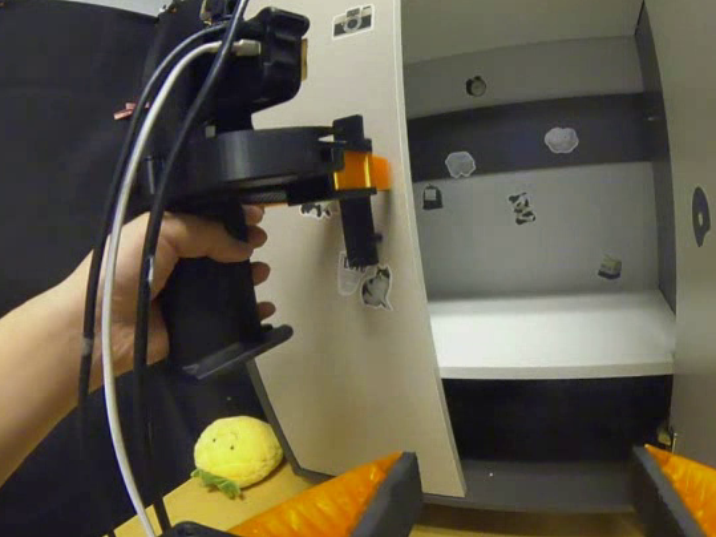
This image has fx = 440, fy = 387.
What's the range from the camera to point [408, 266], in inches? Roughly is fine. 14 in
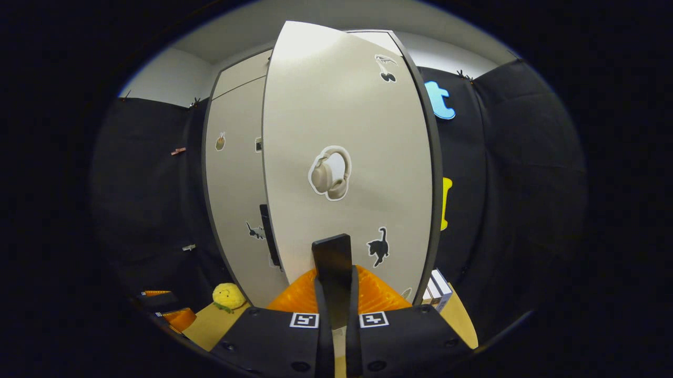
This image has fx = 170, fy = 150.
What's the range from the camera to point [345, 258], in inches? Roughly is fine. 5 in
